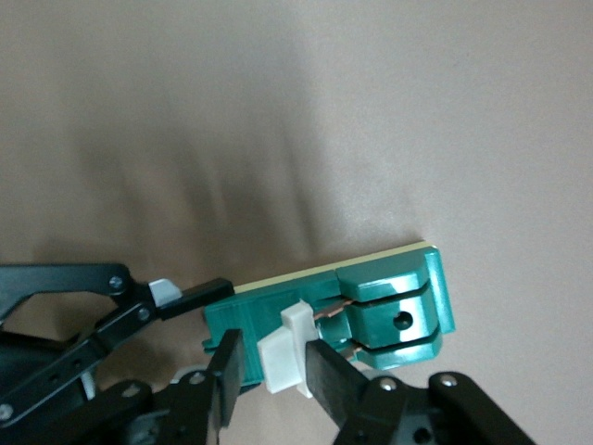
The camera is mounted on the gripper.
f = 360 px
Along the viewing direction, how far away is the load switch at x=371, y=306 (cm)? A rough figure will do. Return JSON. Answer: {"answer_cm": 16}
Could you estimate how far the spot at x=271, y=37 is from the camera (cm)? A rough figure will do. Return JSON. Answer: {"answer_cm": 19}
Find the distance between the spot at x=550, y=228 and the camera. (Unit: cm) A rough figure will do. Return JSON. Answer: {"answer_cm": 20}
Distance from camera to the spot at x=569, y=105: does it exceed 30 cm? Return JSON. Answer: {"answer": false}
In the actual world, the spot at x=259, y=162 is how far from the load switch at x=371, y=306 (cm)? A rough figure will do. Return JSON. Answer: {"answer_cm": 10}
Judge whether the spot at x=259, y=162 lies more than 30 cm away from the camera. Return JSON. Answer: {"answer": false}
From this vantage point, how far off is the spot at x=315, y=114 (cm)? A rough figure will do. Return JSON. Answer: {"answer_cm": 19}
